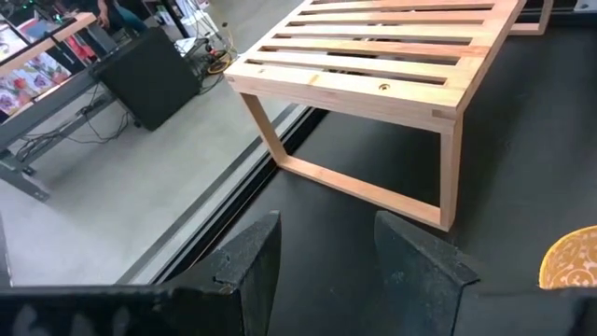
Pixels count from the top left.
For alignment with the yellow bowl near (569, 265), would you move the gripper left or right? right
For the tool to point directly at the yellow bowl near (569, 265), does it move up or down in the camera picture? down
By how much should the gripper move forward to bring its tips level with the yellow bowl near (569, 265)? Round it. Don't use digits. ten centimetres
